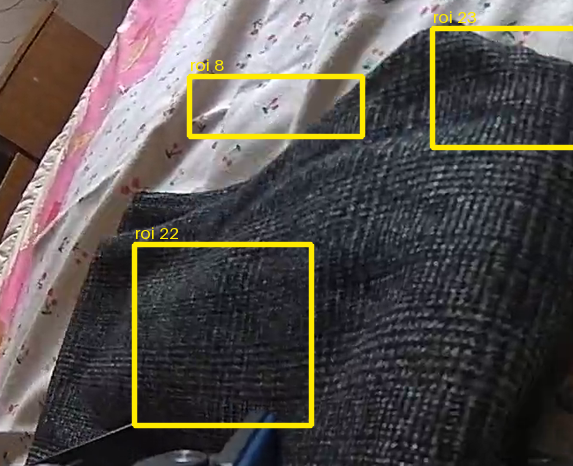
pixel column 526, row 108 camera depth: 127 mm.
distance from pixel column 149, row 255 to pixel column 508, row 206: 143 mm.
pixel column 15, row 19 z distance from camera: 1877 mm.
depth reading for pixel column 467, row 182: 123 mm.
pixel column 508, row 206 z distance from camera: 113 mm.
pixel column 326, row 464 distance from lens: 112 mm.
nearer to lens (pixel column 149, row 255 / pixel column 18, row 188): Pixel column 149, row 255.
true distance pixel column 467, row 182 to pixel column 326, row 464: 61 mm.
